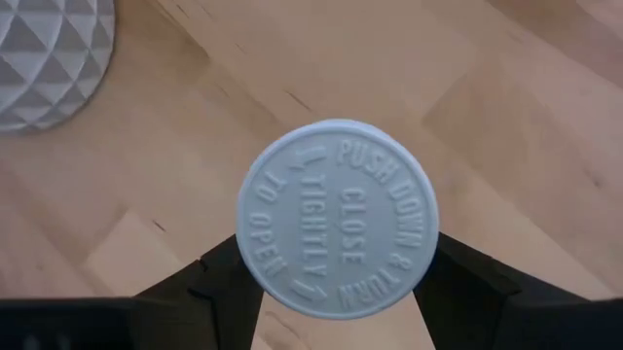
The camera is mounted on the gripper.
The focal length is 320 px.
Q1. The white cap at pixel (338, 223) — how wide is it in reality?
(a) 1.8 inches
(b) 3.2 inches
A1. (a)

